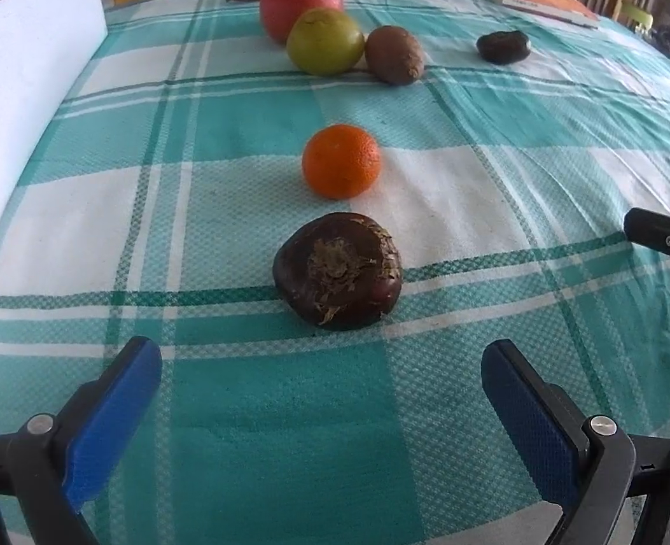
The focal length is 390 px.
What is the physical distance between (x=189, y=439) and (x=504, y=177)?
0.616 feet

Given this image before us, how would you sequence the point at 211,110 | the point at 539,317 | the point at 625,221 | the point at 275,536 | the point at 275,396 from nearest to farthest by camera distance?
the point at 275,536
the point at 275,396
the point at 539,317
the point at 625,221
the point at 211,110

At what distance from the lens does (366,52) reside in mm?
231

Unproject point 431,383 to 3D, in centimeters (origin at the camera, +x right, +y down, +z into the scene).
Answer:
(3.2, 3.8, 12.6)

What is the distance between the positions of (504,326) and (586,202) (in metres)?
0.107

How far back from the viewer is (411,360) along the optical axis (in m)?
0.131

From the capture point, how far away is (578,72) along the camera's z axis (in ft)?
0.987

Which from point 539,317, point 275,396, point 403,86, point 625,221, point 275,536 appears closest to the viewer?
point 275,536

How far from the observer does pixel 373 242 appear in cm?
12.8

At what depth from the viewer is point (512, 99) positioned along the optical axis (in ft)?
0.817

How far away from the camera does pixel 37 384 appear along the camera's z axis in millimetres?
111

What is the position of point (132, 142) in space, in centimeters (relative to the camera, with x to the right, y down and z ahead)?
(-11.5, -7.1, 19.2)

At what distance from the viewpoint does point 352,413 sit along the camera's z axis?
120 millimetres

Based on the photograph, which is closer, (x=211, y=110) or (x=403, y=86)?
(x=211, y=110)

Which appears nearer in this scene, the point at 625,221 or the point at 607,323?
the point at 607,323

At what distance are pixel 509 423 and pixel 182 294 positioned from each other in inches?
4.71

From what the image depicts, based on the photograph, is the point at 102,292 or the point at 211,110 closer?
the point at 102,292

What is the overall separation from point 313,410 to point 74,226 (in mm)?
136

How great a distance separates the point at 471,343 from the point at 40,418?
133mm

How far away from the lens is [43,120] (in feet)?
0.641

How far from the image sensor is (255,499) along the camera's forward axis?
0.334 feet

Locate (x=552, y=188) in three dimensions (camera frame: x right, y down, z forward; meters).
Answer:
(0.121, -0.043, 0.190)

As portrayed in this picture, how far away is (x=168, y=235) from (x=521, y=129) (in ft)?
0.725
